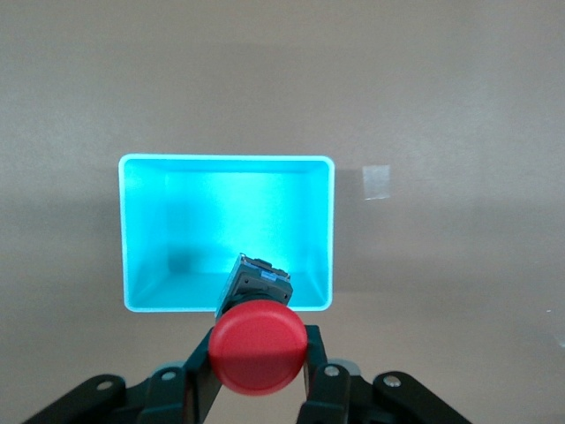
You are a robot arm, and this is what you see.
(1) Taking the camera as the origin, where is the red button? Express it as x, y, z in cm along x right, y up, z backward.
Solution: (-1.0, -5.0, -13.2)
